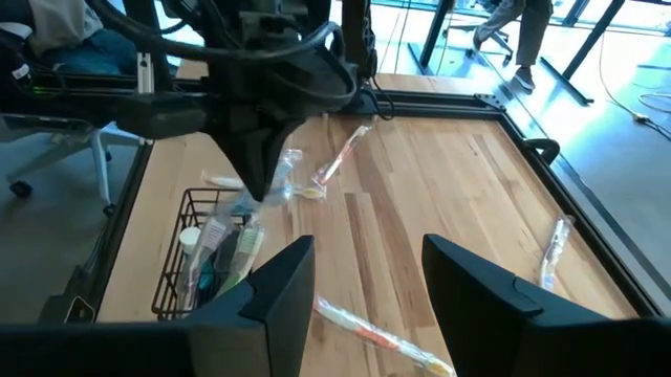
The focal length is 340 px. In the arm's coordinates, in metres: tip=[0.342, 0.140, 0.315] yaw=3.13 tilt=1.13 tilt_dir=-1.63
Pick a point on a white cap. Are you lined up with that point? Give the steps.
White cap: at (185, 239)
Where the gripper would land if lowered straight down: below the image
Error right in the image ≈ -0.156 m
Error up in the image ≈ 0.145 m
Image right, in the arm's axes = (cos(yaw), sin(yaw)) = (cos(3.13), sin(3.13)) = (-1.000, 0.012)
Image up, in the arm's axes = (-sin(yaw), cos(yaw)) = (-0.012, -1.000)
Move = error right · image right + error up · image up = -0.156 · (-1.000, 0.012) + 0.145 · (-0.012, -1.000) = (0.154, -0.147) m
New position = tip + move = (0.342, 0.140) + (0.154, -0.147) = (0.496, -0.007) m
Length of the move = √(0.154² + (-0.147)²) = 0.213 m
Lined up (within 0.02 m)? 0.213 ≥ 0.02, so no
